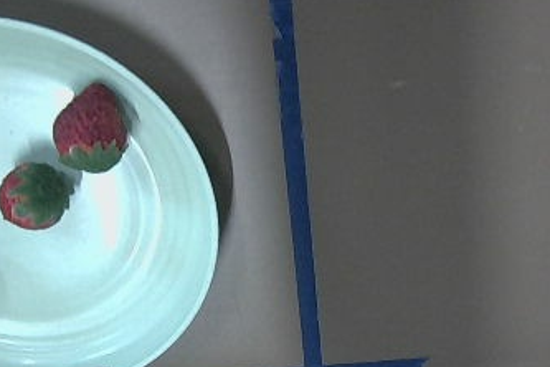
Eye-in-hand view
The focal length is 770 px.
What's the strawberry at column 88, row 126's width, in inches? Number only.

1.2

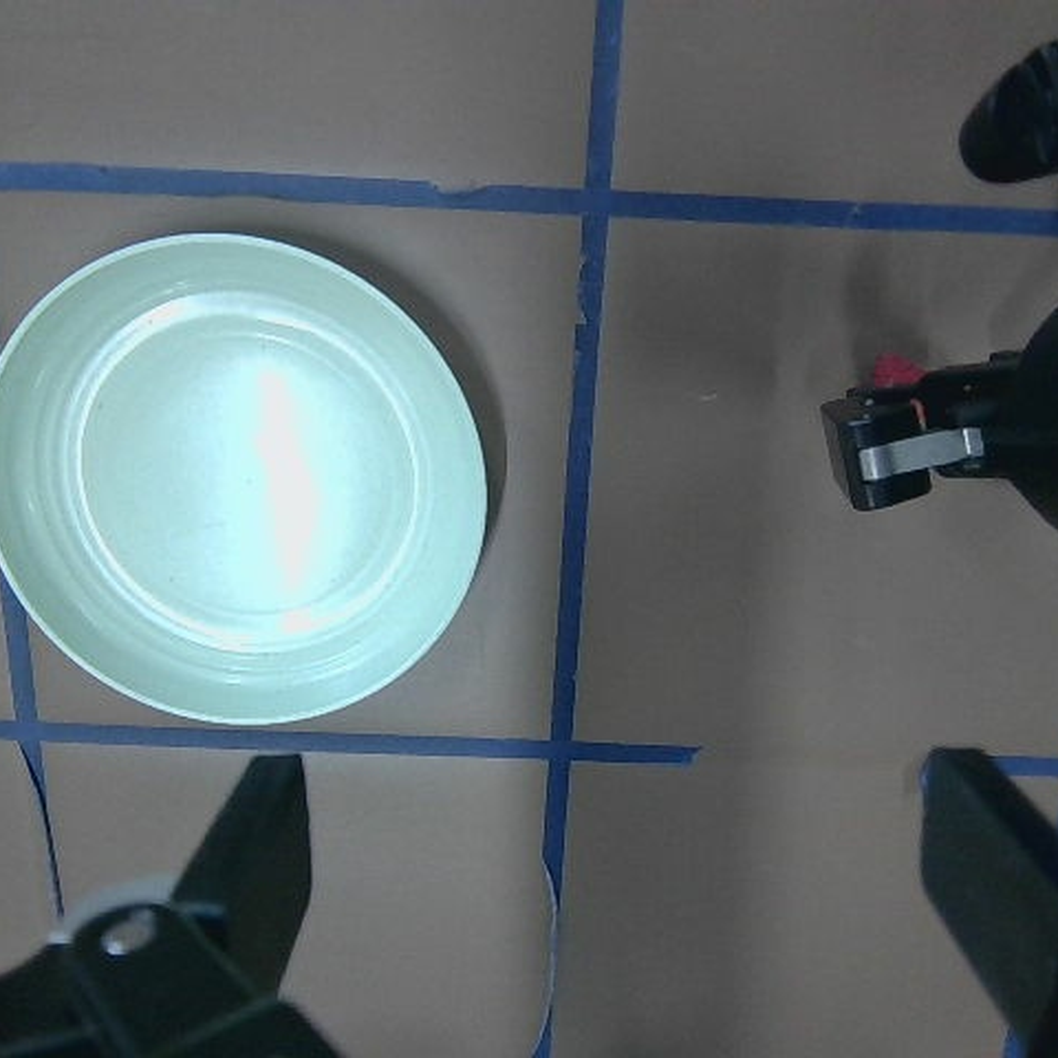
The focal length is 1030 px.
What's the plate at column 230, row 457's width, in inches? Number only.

7.8

